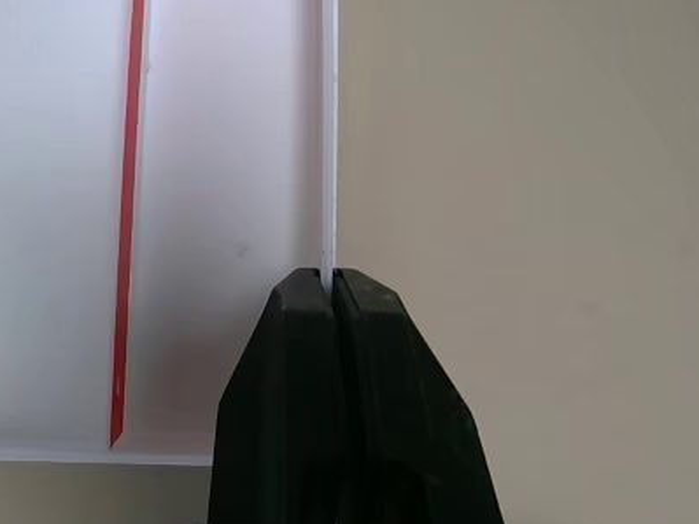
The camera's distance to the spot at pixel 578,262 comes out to 5.6 inches.
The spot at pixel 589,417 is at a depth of 5.4 inches.
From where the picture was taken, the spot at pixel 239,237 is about 5.1 inches away.
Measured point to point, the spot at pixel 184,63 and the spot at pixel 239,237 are 1.5 inches apart.
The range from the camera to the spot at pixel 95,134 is 5.1 inches.
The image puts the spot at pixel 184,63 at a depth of 5.4 inches.
